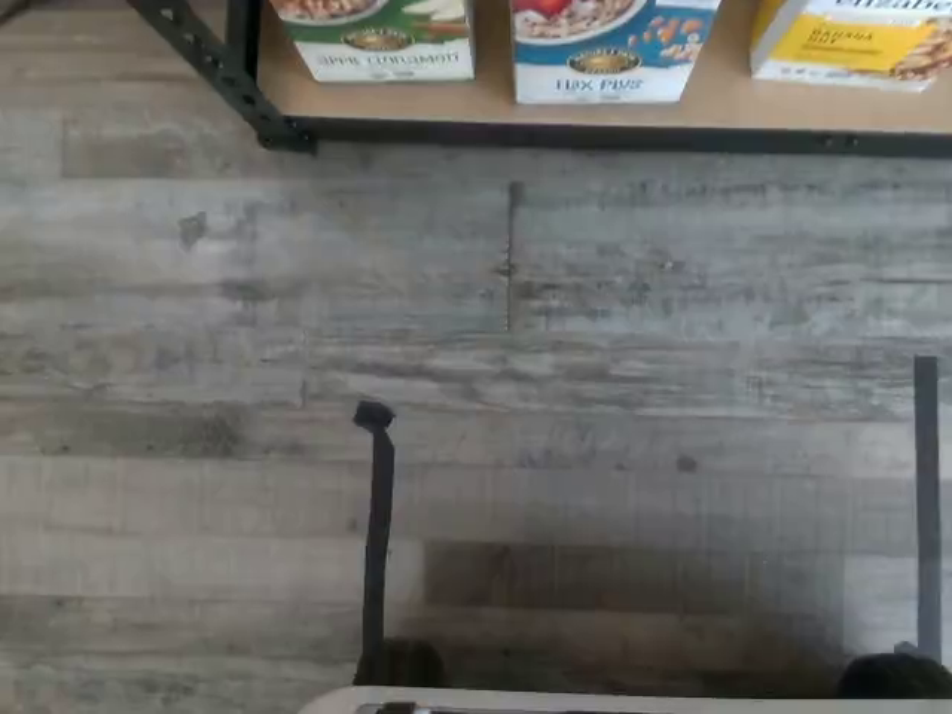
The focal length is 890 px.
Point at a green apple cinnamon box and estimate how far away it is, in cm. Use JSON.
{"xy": [351, 40], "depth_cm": 62.8}
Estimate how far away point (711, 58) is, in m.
0.699
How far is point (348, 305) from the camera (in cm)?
78.5
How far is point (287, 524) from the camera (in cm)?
78.5
